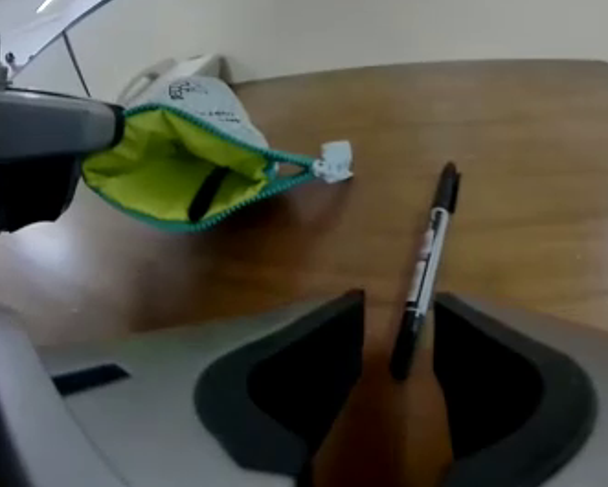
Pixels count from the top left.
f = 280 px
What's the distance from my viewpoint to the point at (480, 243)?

Close to 0.138 meters.

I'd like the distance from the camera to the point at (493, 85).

Maybe 0.247 meters.

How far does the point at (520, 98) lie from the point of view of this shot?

Roughly 0.212 meters.

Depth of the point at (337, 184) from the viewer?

The depth is 0.212 meters.

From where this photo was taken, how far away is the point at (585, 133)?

0.149 meters, roughly.

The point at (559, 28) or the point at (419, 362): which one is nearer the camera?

The point at (419, 362).

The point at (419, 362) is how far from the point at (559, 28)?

I get 0.504 meters.

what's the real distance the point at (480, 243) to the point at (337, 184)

Just about 0.115 meters.

